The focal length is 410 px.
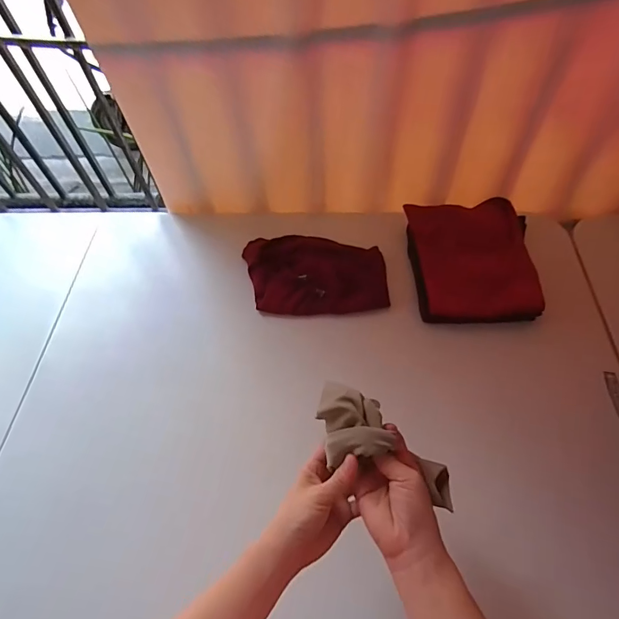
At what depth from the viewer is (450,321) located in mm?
677

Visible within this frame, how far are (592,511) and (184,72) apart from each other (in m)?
0.82

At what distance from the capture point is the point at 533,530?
22.30 inches

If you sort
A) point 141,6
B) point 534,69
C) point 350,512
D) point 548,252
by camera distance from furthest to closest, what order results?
point 548,252, point 534,69, point 141,6, point 350,512

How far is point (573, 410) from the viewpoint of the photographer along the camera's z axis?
23.12 inches

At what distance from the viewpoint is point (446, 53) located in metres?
0.58

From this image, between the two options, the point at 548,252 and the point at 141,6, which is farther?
the point at 548,252

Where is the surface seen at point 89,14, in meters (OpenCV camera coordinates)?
(-0.291, -0.390, 0.542)

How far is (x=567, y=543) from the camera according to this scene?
0.54 metres

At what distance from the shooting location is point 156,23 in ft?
1.78

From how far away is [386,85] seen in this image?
0.62 m

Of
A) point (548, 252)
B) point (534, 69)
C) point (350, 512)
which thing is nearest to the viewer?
point (350, 512)

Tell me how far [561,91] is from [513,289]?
0.30m

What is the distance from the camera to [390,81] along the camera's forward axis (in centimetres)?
61.3

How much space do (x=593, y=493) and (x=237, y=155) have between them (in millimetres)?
738

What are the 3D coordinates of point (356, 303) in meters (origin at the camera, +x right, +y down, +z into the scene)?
(0.080, -0.009, 0.695)

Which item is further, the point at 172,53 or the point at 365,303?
the point at 365,303

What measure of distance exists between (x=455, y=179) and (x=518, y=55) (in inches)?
8.02

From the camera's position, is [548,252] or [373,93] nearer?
[373,93]

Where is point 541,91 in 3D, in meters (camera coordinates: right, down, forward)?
(0.350, -0.329, 0.619)

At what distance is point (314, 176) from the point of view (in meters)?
0.76

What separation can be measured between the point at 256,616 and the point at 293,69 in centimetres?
65.1

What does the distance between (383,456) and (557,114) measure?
1.991 ft
